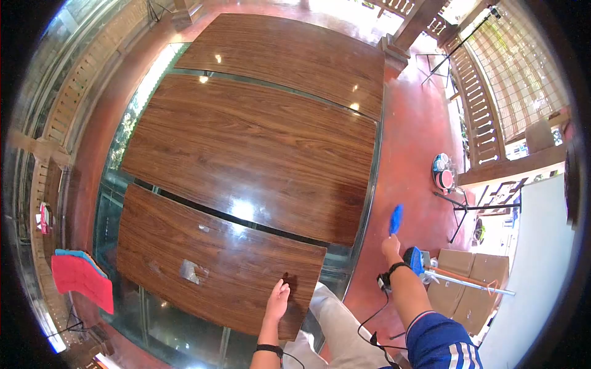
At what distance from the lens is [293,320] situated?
2.174ft

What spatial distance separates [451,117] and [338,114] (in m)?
1.504

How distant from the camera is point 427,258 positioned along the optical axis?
3.425ft

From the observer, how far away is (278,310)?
18.22 inches

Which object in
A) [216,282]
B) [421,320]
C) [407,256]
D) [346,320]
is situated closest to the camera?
[421,320]

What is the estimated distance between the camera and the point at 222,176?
27.79 inches

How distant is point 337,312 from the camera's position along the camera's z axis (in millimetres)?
575

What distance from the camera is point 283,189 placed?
0.721m

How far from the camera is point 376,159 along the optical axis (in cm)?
116.8

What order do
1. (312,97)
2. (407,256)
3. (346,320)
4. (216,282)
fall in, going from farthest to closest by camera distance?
(407,256)
(312,97)
(216,282)
(346,320)

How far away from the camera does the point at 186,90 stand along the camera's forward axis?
737 mm

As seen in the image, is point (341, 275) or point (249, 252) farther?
point (341, 275)

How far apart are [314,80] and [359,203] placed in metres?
0.607

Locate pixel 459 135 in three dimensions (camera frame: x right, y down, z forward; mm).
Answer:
(1704, -481, 1286)

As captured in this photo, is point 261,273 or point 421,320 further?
point 261,273

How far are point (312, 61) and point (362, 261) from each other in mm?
1249

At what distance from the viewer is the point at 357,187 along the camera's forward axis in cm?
76.1

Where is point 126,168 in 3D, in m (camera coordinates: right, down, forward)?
(-0.839, -0.076, 0.683)

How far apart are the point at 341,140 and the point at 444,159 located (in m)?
1.077

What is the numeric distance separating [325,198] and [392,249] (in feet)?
1.078

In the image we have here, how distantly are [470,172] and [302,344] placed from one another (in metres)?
1.743

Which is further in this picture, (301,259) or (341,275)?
(341,275)

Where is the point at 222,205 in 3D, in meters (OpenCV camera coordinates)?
(-0.269, 0.088, 0.704)
